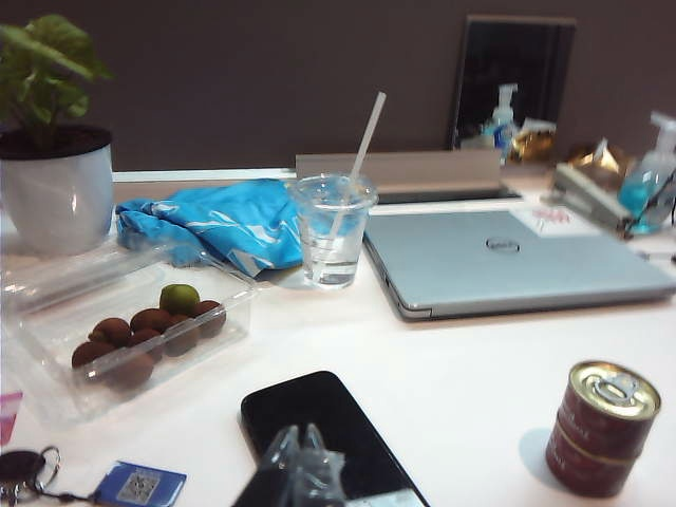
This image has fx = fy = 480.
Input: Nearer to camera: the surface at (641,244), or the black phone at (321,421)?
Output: black phone at (321,421)
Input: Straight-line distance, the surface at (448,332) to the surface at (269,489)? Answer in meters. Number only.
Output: 0.409
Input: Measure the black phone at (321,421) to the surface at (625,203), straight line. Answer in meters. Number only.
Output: 0.586
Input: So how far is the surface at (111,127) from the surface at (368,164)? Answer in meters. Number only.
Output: 0.405
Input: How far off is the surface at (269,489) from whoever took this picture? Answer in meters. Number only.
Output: 0.079
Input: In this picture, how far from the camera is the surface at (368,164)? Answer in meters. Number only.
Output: 0.804
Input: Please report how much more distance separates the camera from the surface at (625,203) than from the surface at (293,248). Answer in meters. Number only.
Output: 0.146
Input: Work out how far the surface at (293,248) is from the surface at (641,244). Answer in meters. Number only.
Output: 0.485
